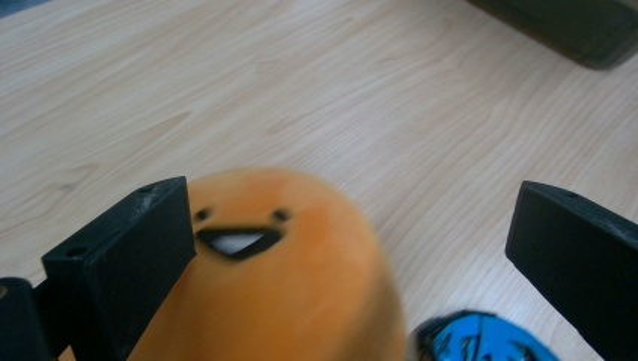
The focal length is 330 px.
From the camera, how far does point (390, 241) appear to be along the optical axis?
8.04 inches

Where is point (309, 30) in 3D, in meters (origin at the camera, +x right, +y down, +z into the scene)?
(-0.009, -0.137, 0.297)

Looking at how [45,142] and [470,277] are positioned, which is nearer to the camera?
[470,277]

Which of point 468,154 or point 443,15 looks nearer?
point 468,154

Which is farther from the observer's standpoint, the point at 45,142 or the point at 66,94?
the point at 66,94

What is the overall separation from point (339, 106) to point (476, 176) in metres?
0.113

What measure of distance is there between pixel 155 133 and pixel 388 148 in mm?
170

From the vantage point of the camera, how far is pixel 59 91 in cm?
25.3

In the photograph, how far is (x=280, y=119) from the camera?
246 millimetres

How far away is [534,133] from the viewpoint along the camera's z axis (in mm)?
250

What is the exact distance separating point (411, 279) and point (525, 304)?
67 mm

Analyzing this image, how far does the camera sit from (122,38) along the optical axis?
0.284m

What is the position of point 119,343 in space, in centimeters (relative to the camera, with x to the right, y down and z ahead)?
(-3.7, 3.1, 6.1)

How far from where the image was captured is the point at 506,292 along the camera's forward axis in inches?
7.55

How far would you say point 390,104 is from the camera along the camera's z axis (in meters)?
0.258

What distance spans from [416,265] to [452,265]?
22 mm

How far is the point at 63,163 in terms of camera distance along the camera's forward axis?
8.75 inches

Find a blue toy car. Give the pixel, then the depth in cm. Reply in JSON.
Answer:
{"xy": [482, 342], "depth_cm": 16.3}
